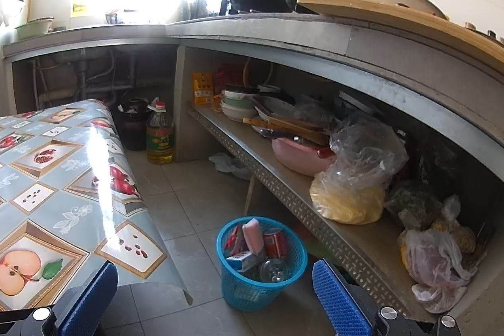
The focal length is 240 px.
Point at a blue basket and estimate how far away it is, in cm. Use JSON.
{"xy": [243, 293], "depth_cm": 60.5}
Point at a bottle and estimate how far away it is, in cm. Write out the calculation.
Location: (160, 125)
Edges: (160, 100), (160, 164)
Span in the image = 164 − 100 = 64 px
Physical span ≈ 35.2 cm
Distance = focal length × physical span / span in the image = 240 × 35.2 / 64 = 132.0 cm
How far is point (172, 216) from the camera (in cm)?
101.3
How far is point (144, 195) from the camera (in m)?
1.103
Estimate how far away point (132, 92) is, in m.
1.491
